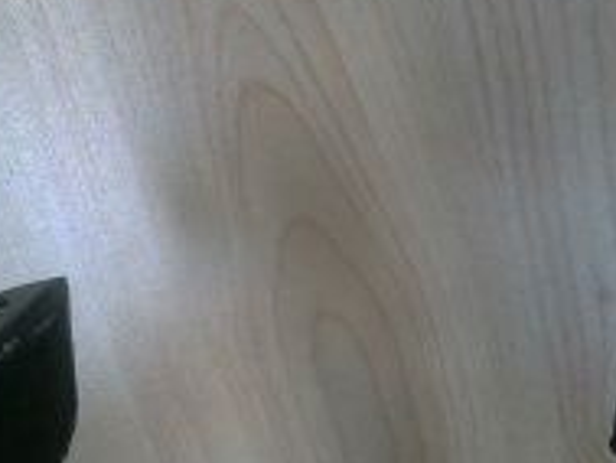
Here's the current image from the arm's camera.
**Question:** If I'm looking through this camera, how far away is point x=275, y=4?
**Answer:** 14.3 cm

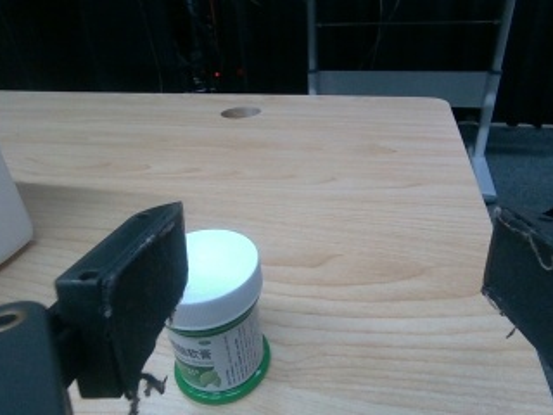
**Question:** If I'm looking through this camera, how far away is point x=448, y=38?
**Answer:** 171.8 cm

